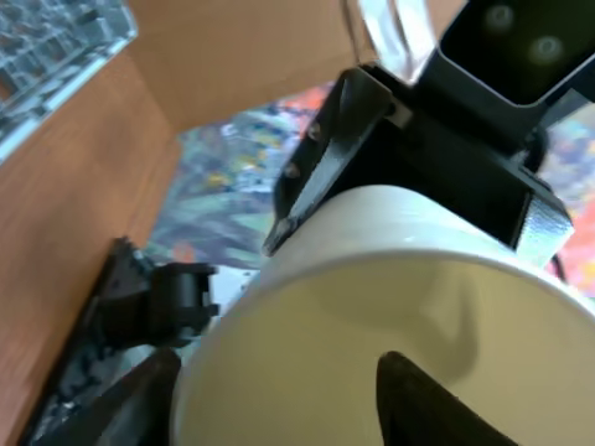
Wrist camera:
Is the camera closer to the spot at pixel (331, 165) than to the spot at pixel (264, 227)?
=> yes
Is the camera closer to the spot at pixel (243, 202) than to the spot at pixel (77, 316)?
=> no
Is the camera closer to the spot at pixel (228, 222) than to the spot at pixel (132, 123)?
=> no
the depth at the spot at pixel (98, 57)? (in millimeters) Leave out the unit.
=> 502
